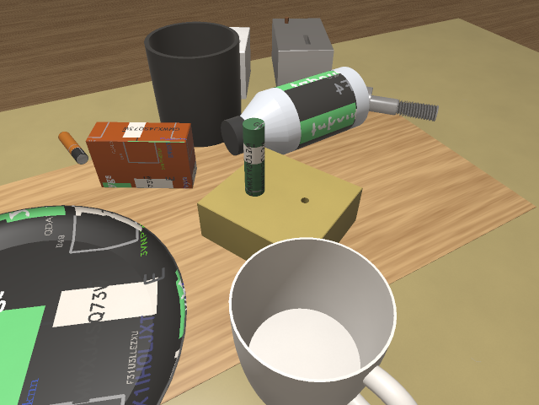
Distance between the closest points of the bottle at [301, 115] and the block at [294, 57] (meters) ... 0.039 m
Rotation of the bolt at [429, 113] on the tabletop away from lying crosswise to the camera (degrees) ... 17 deg
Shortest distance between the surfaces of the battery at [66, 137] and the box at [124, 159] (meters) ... 0.023 m
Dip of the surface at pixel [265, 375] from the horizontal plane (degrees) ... 89 deg
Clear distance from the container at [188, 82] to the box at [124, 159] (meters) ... 0.032 m
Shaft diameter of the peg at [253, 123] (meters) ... 0.014 m
